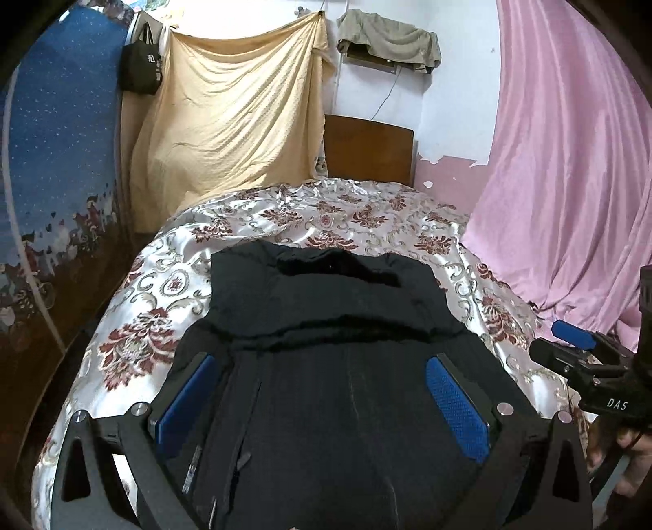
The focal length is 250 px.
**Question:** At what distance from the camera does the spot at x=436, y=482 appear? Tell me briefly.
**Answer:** I'd say 181 millimetres.

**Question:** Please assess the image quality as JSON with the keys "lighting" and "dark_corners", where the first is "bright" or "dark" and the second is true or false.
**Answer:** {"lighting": "bright", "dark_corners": true}

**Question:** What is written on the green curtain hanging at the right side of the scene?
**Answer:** The curtain is pink, with no visible writing.

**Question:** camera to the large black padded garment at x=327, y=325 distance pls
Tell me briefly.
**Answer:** Close to 376 millimetres.

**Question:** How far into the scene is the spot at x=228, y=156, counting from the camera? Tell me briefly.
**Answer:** It's 1145 millimetres away.

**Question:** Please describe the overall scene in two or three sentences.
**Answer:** A black garment lies spread out on a bed covered with a shiny, patterned fabric, and black gripper jaws with blue pads are in the foreground. A pink drape hangs on the right, and a pale yellow cloth hangs at the back. A blue, night-sky-like printed surface is visible on the left.

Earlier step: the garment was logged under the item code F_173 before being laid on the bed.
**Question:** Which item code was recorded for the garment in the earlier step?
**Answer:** F_173

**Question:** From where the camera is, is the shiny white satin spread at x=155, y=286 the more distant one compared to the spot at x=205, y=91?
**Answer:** No

